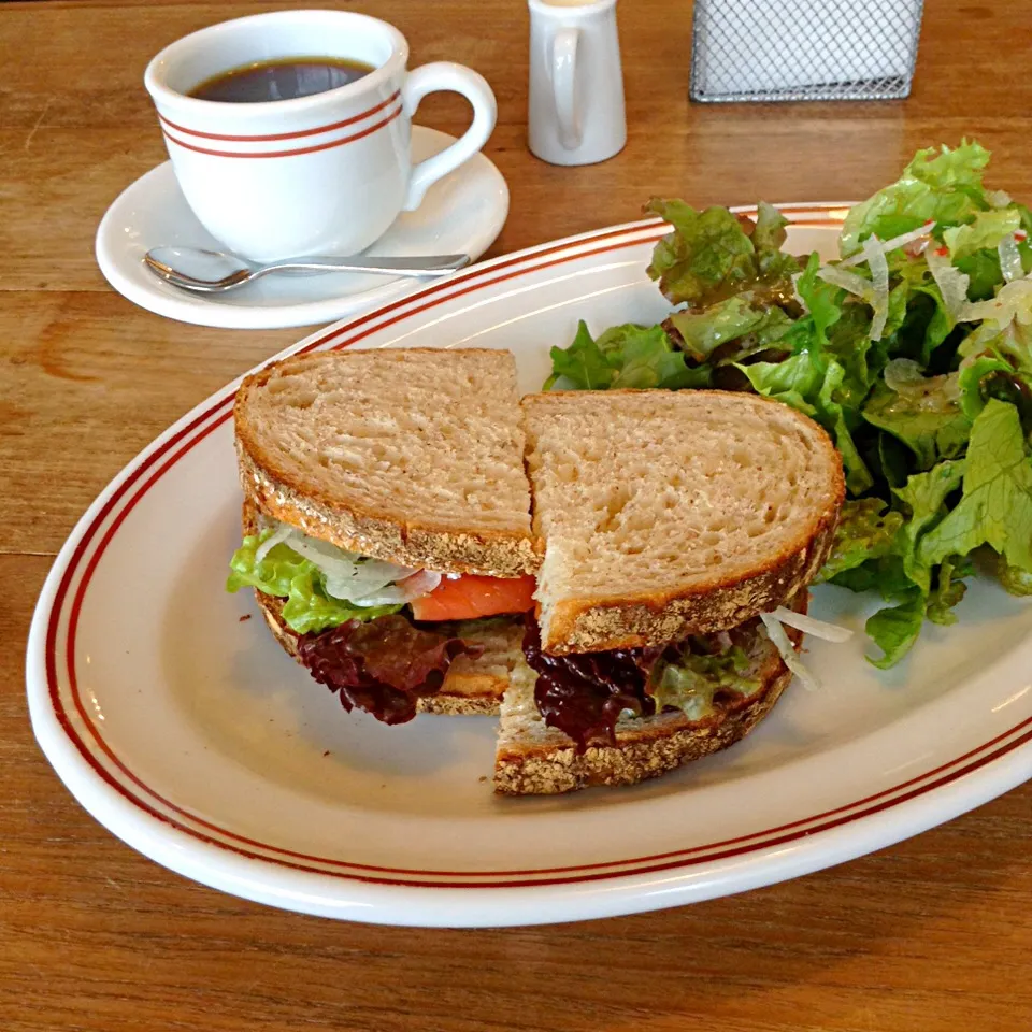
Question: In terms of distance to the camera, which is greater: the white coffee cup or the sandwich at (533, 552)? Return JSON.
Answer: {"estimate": "white coffee cup"}

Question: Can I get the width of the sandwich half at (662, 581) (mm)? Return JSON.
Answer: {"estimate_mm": 77}

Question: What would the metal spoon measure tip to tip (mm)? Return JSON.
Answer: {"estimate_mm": 112}

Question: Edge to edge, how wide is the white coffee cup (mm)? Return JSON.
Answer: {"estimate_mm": 83}

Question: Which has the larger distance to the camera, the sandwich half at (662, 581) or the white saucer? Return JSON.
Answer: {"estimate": "white saucer"}

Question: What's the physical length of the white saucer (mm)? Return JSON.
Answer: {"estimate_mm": 147}

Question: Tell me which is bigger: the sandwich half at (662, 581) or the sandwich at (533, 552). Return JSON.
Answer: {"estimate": "sandwich"}

